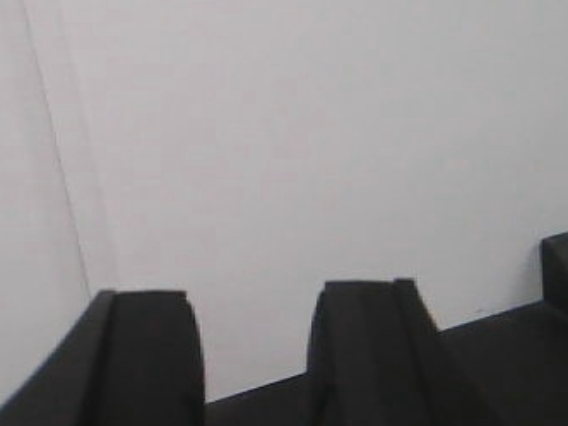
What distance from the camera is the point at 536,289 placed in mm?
885

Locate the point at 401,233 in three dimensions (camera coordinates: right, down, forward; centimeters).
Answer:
(11.2, 1.9, 81.3)

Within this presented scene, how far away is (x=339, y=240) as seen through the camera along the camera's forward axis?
2.600ft

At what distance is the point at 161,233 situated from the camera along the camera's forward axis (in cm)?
73.2

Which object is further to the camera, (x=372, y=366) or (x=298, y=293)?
(x=298, y=293)

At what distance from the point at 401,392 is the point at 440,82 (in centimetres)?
70.8

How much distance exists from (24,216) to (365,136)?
1.011 ft

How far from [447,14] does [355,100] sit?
11.6 cm

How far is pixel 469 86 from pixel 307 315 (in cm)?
26.7

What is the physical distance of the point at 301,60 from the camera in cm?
72.7

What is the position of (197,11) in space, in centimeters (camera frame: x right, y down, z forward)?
(-7.1, -16.8, 68.4)

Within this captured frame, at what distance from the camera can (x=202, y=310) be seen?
778 millimetres

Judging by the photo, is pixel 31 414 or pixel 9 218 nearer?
pixel 31 414

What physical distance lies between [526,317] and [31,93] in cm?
52.5

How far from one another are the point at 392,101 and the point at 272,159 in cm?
12.4

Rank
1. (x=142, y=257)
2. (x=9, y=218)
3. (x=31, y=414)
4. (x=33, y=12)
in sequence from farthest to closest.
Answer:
(x=142, y=257) > (x=9, y=218) > (x=33, y=12) > (x=31, y=414)

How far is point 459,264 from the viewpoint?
84.5 cm

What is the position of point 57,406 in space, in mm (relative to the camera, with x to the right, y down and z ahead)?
(-24, 20, 90)

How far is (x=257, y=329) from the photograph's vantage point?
0.792m

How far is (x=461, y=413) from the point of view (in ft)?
0.308

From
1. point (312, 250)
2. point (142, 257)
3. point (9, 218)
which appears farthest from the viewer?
point (312, 250)

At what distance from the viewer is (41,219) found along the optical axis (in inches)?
27.27

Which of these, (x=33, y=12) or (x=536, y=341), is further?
(x=536, y=341)
